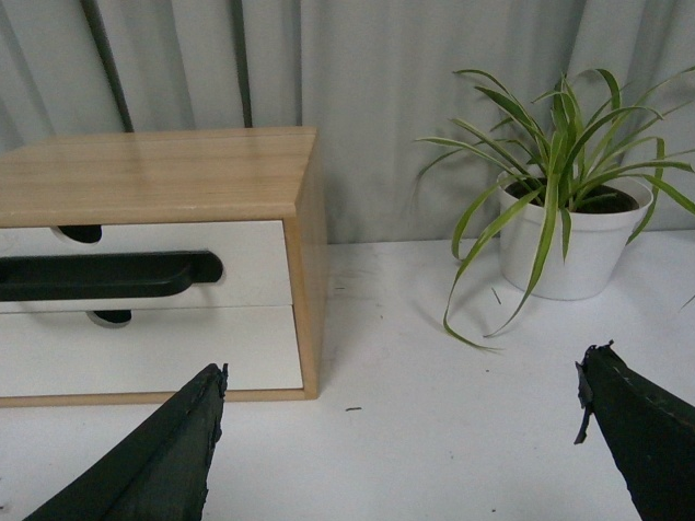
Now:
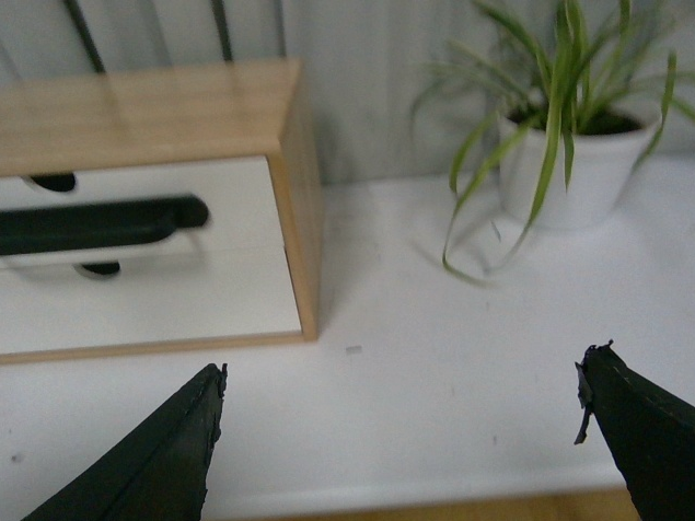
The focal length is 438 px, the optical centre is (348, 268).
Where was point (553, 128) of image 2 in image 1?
[551, 202]
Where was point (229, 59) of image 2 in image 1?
[249, 126]
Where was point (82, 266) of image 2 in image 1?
[95, 313]
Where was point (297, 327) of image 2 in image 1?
[298, 384]
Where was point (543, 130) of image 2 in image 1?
[541, 203]
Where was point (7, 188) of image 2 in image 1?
[35, 237]
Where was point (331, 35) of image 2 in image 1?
[345, 108]
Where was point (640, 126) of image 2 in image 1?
[633, 205]
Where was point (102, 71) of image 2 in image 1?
[130, 131]
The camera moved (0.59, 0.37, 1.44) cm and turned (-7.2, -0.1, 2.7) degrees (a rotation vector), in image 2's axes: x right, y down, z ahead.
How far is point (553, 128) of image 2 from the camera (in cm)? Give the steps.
In image 1: (551, 202)
Lens distortion: small
With the camera's turn undone = (551, 202) rotated by (7.2, 0.1, -2.7) degrees = (553, 134)
Disparity in y = 134 - 128 = 6 px, too small to triangulate
Depth ~ 44.8 cm
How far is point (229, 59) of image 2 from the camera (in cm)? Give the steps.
In image 1: (249, 126)
Lens distortion: small
With the camera's turn undone = (249, 126) rotated by (7.2, 0.1, -2.7) degrees = (237, 68)
Disparity in y = 68 - 59 = 9 px, too small to triangulate
Depth ~ 55.7 cm
